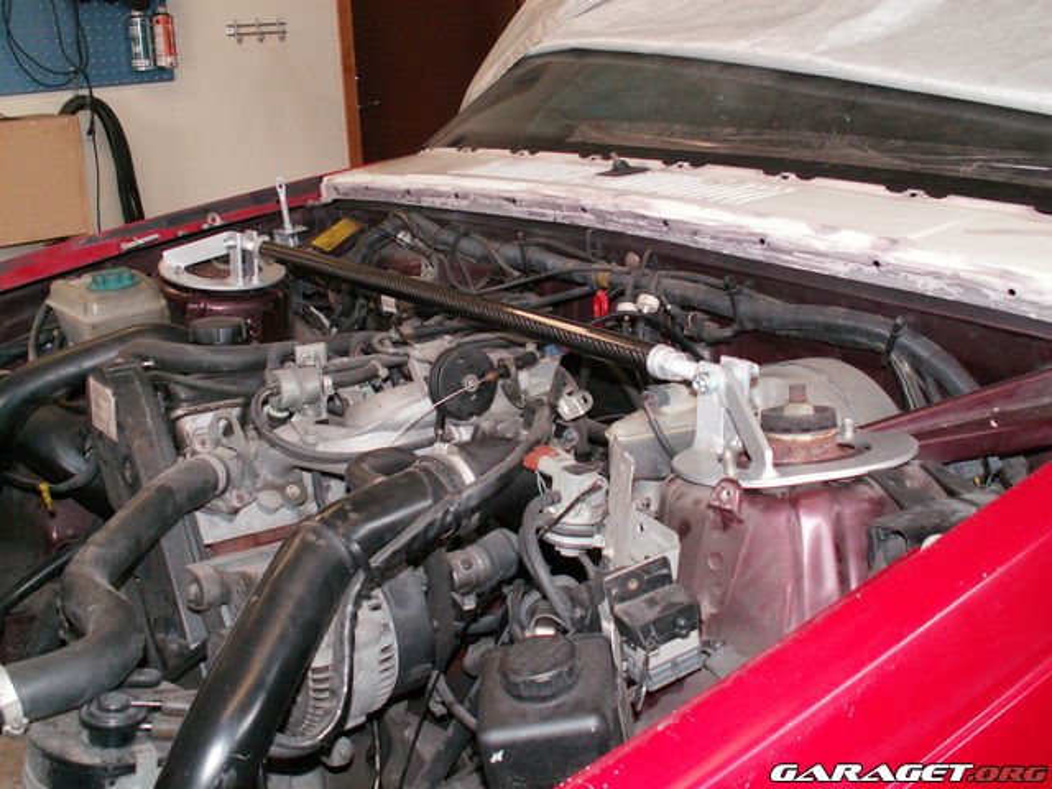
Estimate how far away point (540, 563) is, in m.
0.852
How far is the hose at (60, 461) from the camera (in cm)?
128.0
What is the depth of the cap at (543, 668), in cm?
78.0
